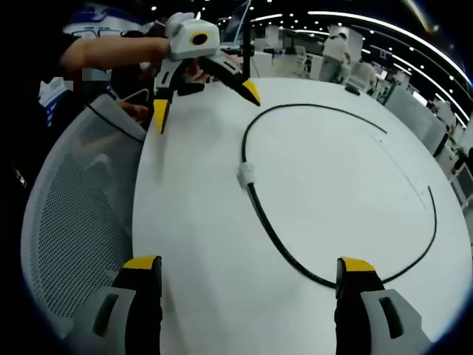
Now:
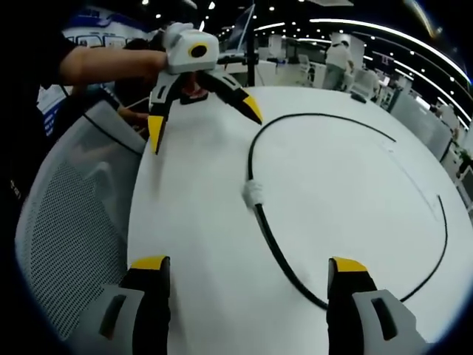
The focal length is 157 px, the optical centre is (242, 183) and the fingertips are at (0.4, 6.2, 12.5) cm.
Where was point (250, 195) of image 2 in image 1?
[243, 175]
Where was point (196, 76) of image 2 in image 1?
[198, 62]
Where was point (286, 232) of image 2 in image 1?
[280, 215]
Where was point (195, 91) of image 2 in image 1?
[197, 75]
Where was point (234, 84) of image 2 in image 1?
[234, 69]
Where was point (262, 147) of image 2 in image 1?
[256, 135]
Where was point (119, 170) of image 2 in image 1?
[121, 159]
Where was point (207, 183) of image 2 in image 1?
[205, 167]
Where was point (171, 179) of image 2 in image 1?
[172, 163]
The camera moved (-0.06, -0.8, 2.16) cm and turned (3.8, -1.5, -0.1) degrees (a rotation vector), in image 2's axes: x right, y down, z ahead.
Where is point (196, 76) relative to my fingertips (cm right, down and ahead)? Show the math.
In image 1: (198, 62)
Lens distortion: too large to triangulate
Depth ≈ 20.6 cm
Right of the camera ≈ -7.4 cm
Down from the camera ≈ -17.5 cm
From the fingertips = (right, down, depth) - fingertips = (-7.4, -17.5, 20.6) - (0.4, 6.2, 12.5) = (-7.8, -23.7, 8.1) cm
Between the fingers? no
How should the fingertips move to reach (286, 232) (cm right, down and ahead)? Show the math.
In image 1: (280, 215)
Lens distortion: too large to triangulate
Depth ≈ 16.3 cm
Right of the camera ≈ 4.9 cm
Down from the camera ≈ 5.4 cm
From the fingertips = (right, down, depth) - fingertips = (4.9, 5.4, 16.3) - (0.4, 6.2, 12.5) = (4.5, -0.8, 3.8) cm
Between the fingers? no
